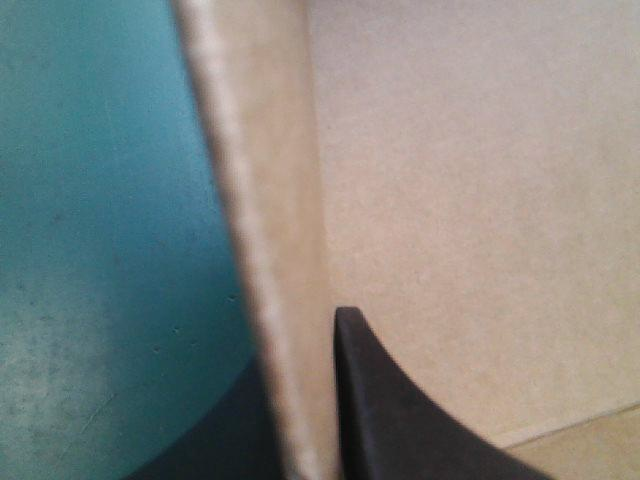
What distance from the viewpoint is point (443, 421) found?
71 mm

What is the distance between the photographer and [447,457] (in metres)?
0.061

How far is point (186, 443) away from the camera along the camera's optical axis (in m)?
0.067

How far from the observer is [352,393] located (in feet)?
0.266

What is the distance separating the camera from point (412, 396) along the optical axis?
0.259 ft

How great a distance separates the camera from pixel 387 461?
0.199ft

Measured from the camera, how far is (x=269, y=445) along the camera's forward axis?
66mm

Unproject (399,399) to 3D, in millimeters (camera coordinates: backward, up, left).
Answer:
(-78, -29, -13)

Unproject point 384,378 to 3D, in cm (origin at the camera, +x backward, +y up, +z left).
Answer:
(-8.4, -2.8, -1.2)

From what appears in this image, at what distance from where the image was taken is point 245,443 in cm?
6.6

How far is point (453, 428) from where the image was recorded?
6.9 centimetres
